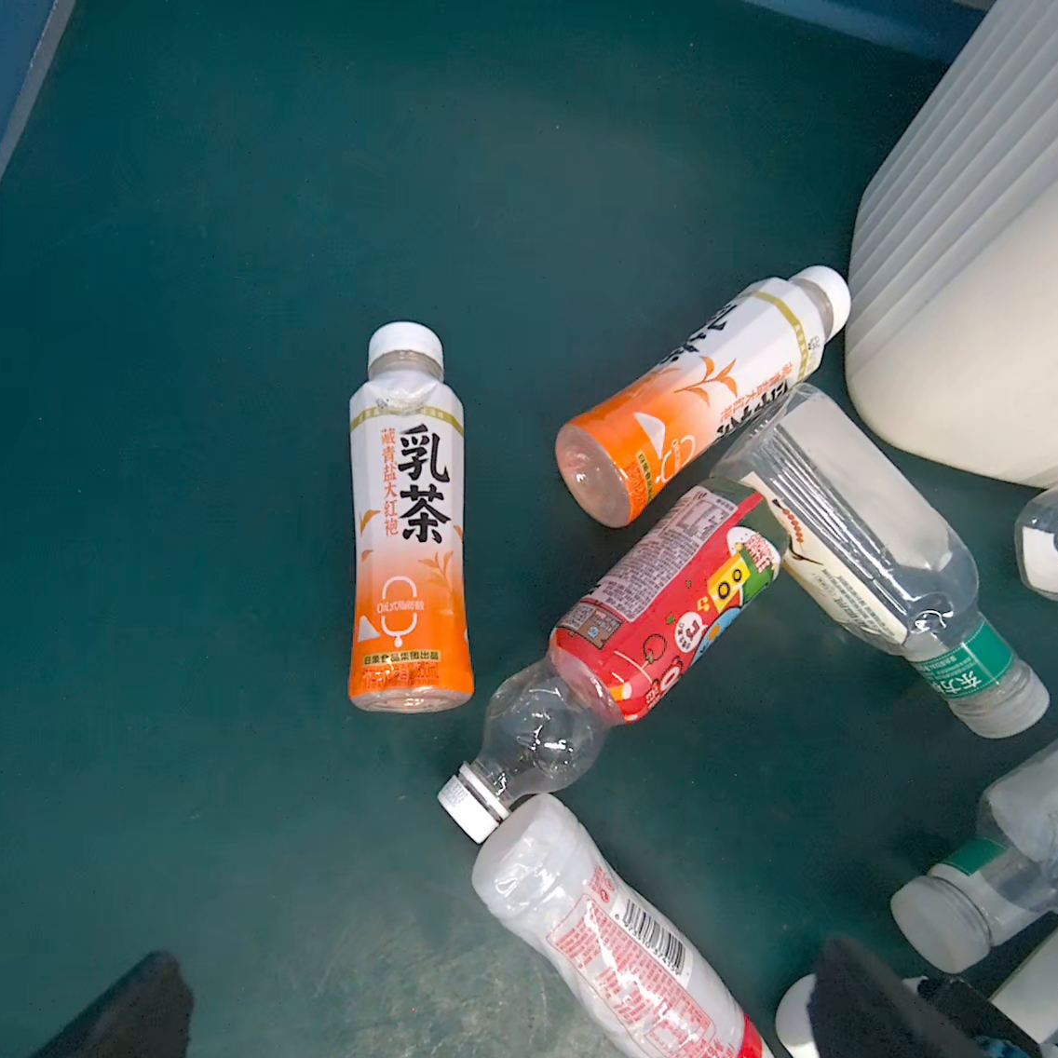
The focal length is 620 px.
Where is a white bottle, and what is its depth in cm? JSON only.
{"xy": [619, 969], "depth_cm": 27.0}
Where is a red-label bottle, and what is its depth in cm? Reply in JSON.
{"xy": [657, 601], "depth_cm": 29.5}
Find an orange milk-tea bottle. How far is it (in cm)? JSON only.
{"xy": [411, 522], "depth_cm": 29.7}
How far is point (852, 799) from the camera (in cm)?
35.1
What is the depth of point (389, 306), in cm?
37.1
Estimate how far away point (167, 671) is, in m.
0.321
